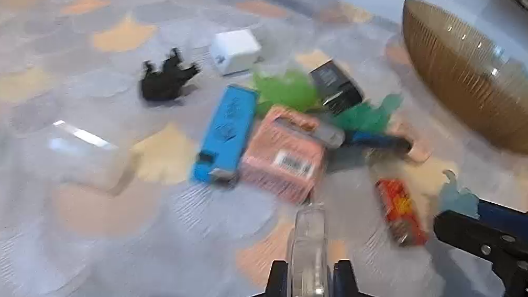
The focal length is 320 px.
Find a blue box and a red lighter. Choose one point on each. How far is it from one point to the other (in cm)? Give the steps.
Blue box: pixel (226, 136), depth ≈ 17.8 cm
Red lighter: pixel (399, 211), depth ≈ 19.1 cm
Gap across the image ≈ 11.2 cm
Depth gap = 19.1 − 17.8 = 1.3 cm
Straight-line distance = √(gap across the image² + depth gap²) = √(11.2² + 1.3²) = 11.3 cm
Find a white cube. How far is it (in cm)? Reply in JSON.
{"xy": [236, 51], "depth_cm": 21.8}
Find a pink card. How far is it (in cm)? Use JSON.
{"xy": [283, 160], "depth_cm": 17.1}
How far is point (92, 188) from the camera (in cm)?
14.0
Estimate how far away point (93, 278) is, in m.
0.115
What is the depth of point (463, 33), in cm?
40.4
